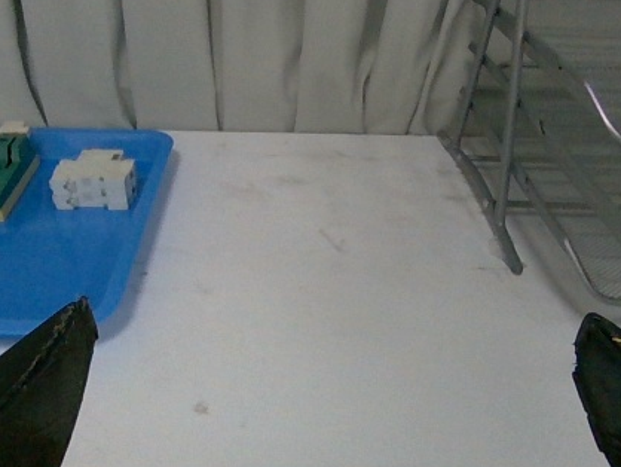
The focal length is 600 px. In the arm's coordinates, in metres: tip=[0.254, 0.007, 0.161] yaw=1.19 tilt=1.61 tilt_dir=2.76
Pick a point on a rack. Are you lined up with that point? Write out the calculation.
Rack: at (611, 118)
Spot straight below the gripper: below the picture
Error right in the picture ≈ 0.224 m
Error up in the picture ≈ 0.298 m
Picture right, in the arm's axes = (cos(yaw), sin(yaw)) = (cos(1.19), sin(1.19)) = (0.372, 0.928)
Picture up, in the arm's axes = (-sin(yaw), cos(yaw)) = (-0.928, 0.372)
Move = error right · picture right + error up · picture up = 0.224 · (0.372, 0.928) + 0.298 · (-0.928, 0.372) = (-0.193, 0.319) m
New position = tip + move = (0.254, 0.007) + (-0.193, 0.319) = (0.061, 0.326) m
Length of the move = √((-0.193)² + 0.319²) = 0.373 m
Lined up (within 0.02 m)? 0.373 ≥ 0.02, so no
